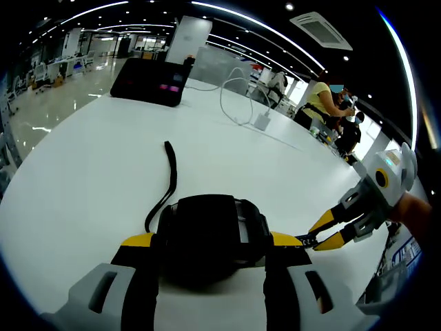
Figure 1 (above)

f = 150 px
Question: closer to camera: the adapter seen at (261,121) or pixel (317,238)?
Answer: pixel (317,238)

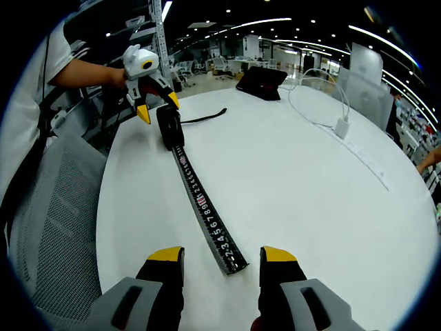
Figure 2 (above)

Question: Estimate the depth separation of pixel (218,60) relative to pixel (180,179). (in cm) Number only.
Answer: 321.0

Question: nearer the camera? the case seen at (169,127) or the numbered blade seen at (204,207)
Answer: numbered blade

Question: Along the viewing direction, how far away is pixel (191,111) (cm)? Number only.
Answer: 43.0

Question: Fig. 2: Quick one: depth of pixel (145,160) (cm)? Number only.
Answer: 27.9

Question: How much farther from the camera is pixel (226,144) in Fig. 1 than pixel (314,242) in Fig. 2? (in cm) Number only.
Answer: 18.7

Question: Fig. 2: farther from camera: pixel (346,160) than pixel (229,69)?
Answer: No.

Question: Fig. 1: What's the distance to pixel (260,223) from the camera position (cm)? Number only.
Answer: 9.1

